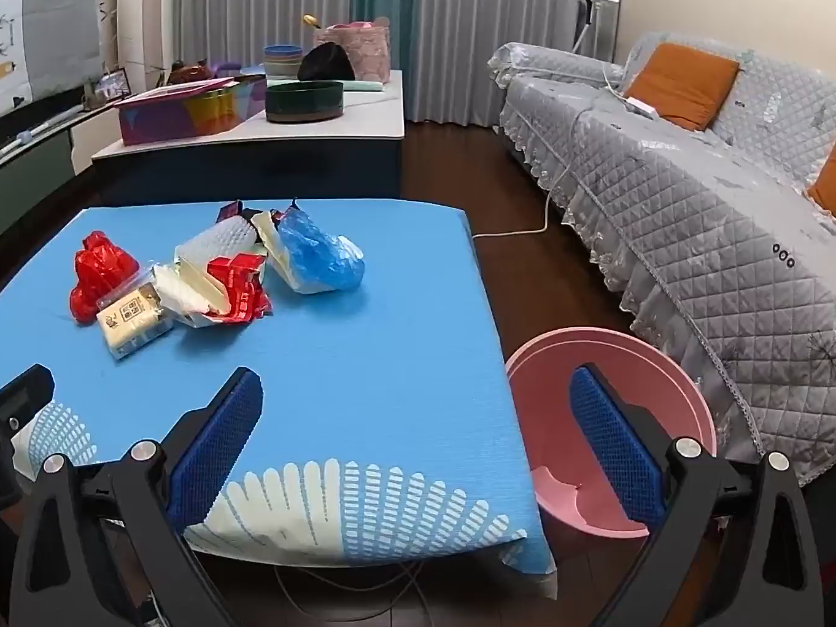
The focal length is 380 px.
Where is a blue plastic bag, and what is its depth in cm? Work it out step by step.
Location: (325, 261)
Edge pixels: (278, 236), (357, 287)
Apparent size = sqrt((357 - 278)**2 + (287 - 236)**2) = 94 px
Actual size ~ 8.9 cm
Distance from the camera = focal length * actual size / apparent size = 380 * 8.9 / 94 = 36.0 cm
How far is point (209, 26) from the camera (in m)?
1.783
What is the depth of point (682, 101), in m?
1.072
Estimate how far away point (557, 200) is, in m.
1.138
